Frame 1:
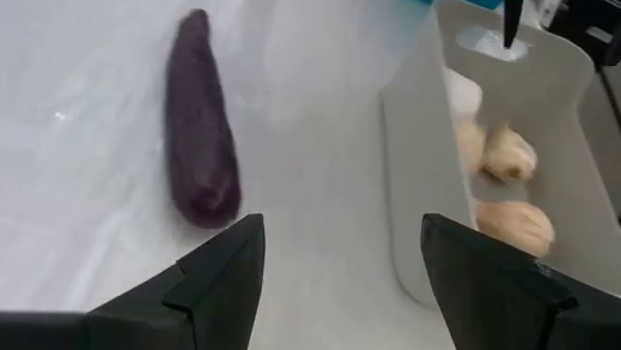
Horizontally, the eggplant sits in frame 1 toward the left.
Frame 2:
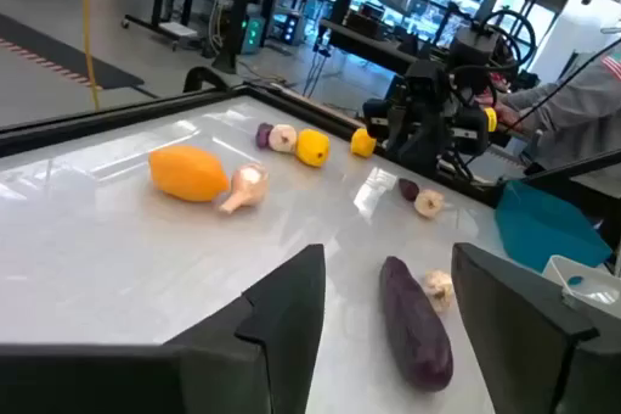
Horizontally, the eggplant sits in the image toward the right.
